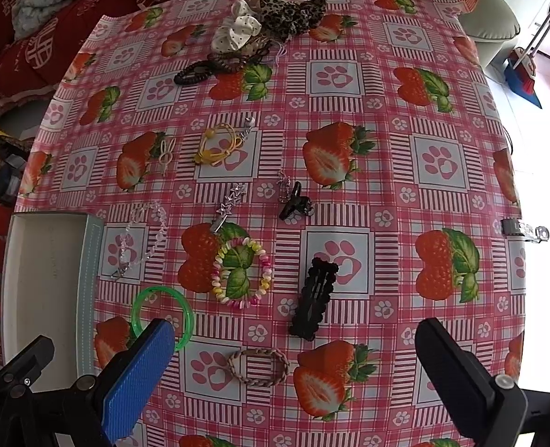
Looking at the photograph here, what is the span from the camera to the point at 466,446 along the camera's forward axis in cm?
20.0

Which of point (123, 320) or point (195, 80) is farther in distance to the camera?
point (195, 80)

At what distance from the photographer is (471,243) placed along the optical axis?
26.7 centimetres

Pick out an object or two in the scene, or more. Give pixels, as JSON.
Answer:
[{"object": "braided beige bracelet", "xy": [258, 366]}]

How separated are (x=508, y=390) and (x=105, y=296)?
0.381 m

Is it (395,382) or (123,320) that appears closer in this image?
(395,382)

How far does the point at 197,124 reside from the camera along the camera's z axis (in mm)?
348

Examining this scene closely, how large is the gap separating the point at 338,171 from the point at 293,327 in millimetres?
172

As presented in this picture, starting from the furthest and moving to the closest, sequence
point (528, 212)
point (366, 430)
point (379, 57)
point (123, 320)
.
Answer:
point (528, 212)
point (379, 57)
point (123, 320)
point (366, 430)

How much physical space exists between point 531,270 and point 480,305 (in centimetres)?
89.4

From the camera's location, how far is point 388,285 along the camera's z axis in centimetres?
26.8

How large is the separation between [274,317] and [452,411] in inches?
8.75

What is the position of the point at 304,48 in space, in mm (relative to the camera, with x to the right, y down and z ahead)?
(39, -261, 365)

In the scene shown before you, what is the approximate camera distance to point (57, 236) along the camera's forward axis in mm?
328

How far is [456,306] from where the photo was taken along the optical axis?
0.829 feet

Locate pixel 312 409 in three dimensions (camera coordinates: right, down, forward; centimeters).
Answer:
(3.6, 18.8, 24.4)

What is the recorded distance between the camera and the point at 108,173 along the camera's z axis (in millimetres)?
351

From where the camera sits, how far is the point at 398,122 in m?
0.312
